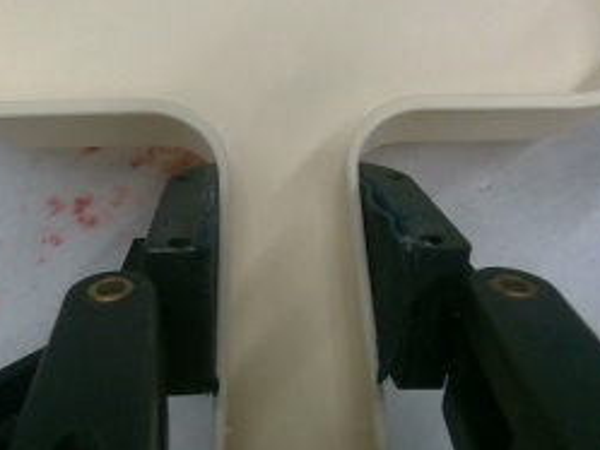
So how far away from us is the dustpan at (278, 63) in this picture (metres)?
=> 0.115 metres
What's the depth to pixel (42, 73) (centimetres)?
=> 11.0 centimetres
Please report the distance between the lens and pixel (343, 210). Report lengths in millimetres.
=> 104 millimetres
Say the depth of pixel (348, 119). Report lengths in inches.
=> 4.4 inches
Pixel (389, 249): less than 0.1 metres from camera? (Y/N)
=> Y
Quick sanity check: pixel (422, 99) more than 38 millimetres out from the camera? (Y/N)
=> Y
